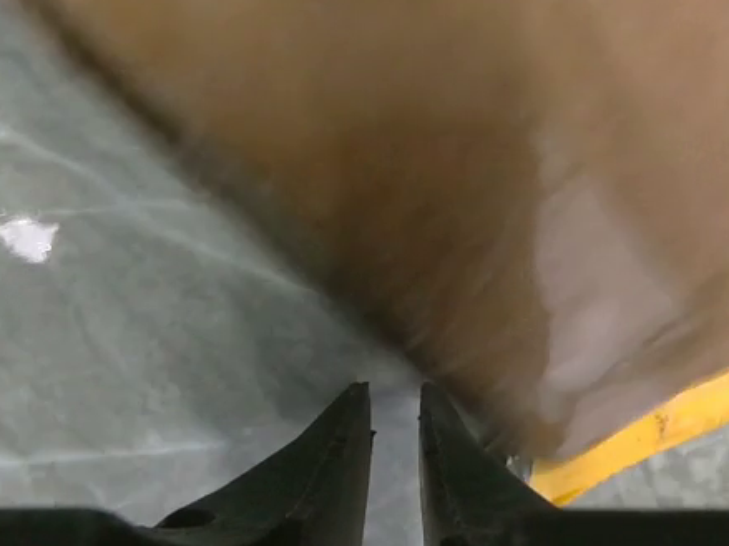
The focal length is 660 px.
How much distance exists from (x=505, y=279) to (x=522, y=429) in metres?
0.04

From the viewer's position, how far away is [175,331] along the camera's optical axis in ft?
0.44

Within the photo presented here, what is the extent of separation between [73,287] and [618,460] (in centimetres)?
13.5

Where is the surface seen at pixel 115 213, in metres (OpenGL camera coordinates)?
(-0.046, 0.011, -0.125)

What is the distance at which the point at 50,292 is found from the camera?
0.13m

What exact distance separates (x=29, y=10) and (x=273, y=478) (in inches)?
3.30

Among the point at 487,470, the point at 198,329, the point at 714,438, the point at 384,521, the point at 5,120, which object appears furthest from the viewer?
the point at 714,438

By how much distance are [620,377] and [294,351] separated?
0.08 meters

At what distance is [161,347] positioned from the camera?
0.14m

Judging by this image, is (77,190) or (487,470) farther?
(77,190)

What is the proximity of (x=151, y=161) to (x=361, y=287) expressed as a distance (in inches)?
1.89

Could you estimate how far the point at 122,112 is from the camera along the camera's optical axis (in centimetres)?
11.9

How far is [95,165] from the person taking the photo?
121 millimetres

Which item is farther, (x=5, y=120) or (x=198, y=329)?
(x=198, y=329)

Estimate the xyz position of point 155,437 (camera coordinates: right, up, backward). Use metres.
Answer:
(-0.045, -0.035, -0.141)

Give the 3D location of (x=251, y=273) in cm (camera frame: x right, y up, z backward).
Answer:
(-2.3, 0.0, -13.5)

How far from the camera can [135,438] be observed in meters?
0.14

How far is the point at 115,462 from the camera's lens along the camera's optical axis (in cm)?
14.1

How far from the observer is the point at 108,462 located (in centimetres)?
14.0

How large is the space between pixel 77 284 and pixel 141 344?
0.02 metres

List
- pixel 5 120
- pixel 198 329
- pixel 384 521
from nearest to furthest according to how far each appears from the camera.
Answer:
pixel 5 120, pixel 198 329, pixel 384 521

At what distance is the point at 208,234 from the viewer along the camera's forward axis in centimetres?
13.0

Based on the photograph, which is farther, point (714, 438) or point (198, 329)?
point (714, 438)
